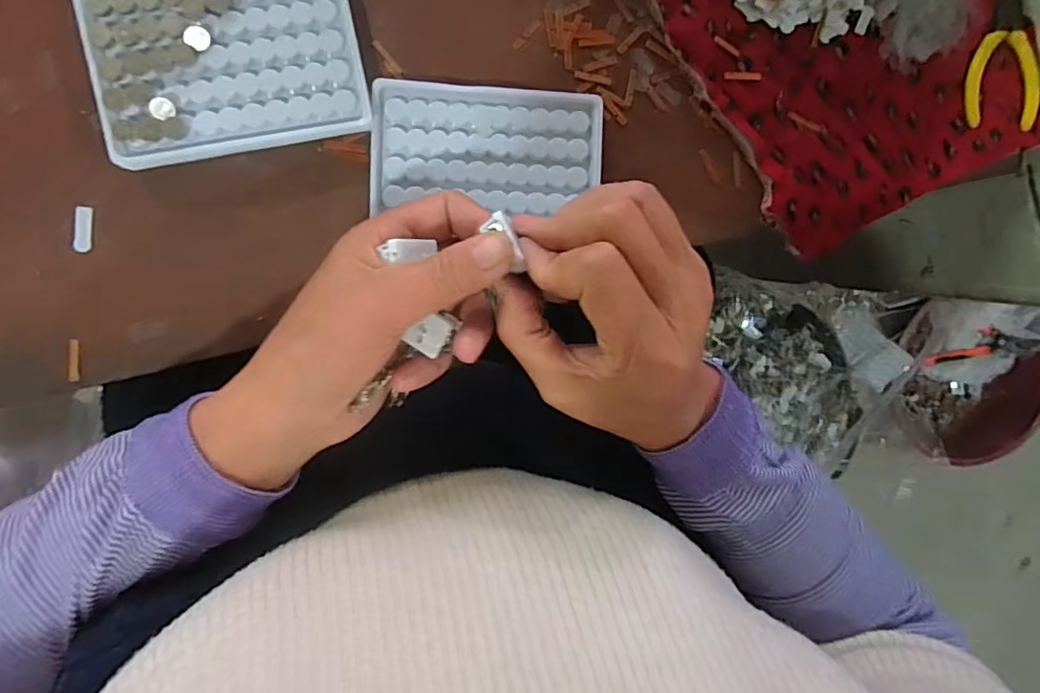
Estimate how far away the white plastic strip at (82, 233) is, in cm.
30.2
